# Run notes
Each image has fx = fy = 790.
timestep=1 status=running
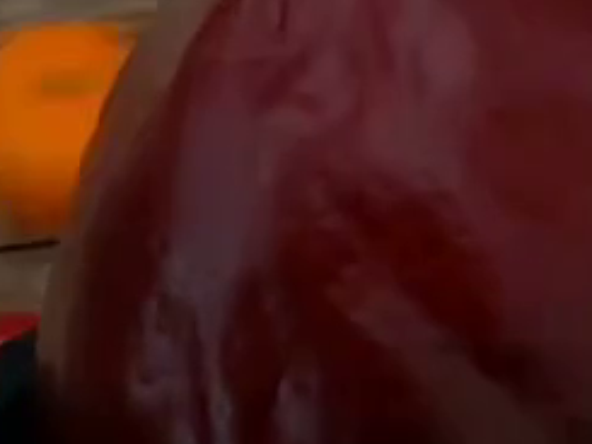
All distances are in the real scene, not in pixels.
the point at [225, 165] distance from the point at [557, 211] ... 1 in
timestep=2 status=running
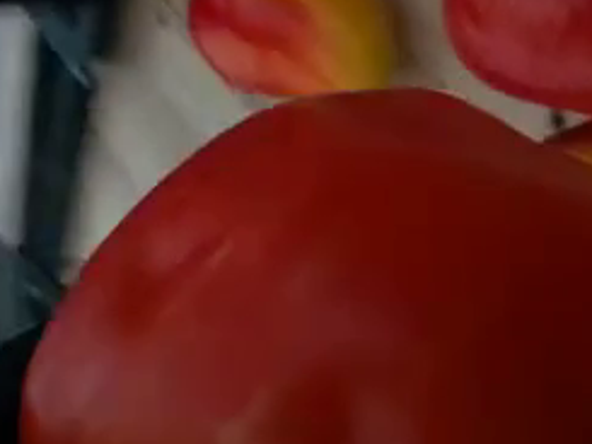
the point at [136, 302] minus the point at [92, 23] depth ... -17 in
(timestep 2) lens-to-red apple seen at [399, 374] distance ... 2 in
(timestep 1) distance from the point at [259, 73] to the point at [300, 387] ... 1 in
